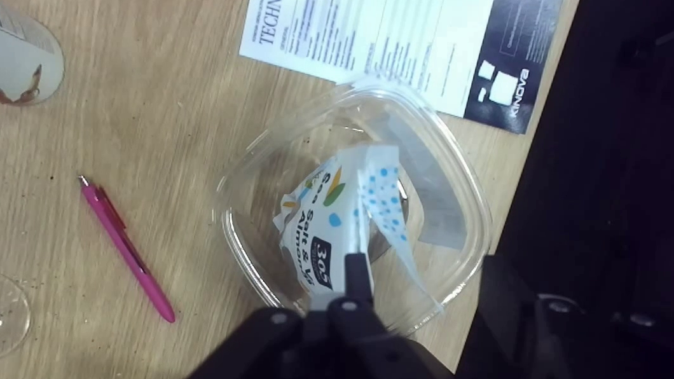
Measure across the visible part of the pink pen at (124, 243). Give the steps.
True span ≈ 13.8 cm
Endpoints: (82, 175), (173, 322)
Span in the image = √((173 − 82)² + (322 − 175)²) = 173 px
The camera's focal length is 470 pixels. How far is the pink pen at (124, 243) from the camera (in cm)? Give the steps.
Distance from the camera = focal length × true span / span in the image = 470 × 13.8 / 173 = 37.5 cm
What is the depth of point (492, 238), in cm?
44.9
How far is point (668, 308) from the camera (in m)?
1.53
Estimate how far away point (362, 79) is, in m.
0.40
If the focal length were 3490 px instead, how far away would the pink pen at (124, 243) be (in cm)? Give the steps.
Distance from the camera = focal length × true span / span in the image = 3490 × 13.8 / 173 = 278.4 cm
